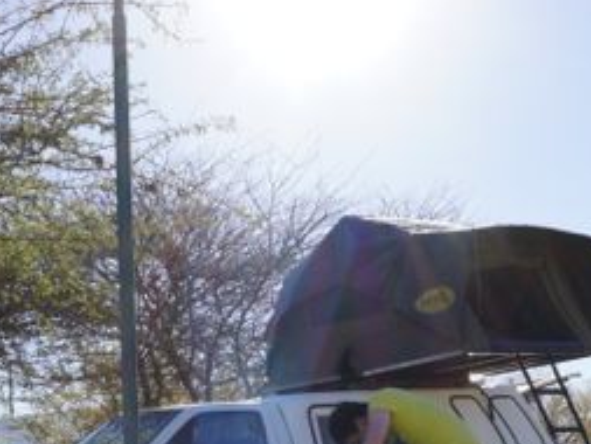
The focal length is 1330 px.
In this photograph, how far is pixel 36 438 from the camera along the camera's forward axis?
2278 centimetres

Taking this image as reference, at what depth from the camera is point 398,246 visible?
9673mm

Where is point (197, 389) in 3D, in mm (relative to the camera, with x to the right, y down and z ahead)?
(-1278, 2179, 17279)

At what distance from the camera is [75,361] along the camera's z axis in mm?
16026

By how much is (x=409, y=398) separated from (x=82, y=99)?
272 centimetres

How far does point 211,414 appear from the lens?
33.7ft

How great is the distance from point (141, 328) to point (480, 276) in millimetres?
8043

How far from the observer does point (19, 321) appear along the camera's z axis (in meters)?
14.3

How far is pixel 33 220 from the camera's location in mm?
8560

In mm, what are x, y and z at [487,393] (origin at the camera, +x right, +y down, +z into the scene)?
(1610, 1444, 11159)

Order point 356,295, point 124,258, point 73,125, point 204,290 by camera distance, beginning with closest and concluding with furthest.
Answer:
1. point 124,258
2. point 73,125
3. point 356,295
4. point 204,290

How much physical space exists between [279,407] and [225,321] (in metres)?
6.89

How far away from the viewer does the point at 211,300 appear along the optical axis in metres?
17.2

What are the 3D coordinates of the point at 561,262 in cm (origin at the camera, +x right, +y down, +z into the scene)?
(190, 29, 950)

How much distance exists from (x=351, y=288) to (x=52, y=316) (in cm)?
471

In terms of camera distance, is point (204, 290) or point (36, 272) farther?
point (204, 290)

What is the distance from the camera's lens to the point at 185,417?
10182mm

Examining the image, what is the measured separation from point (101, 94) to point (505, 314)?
319cm

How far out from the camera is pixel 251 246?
17.6 m

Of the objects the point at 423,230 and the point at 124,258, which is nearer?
the point at 124,258

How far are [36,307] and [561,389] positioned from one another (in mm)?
5862

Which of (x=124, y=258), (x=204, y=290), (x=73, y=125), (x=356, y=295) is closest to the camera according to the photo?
(x=124, y=258)
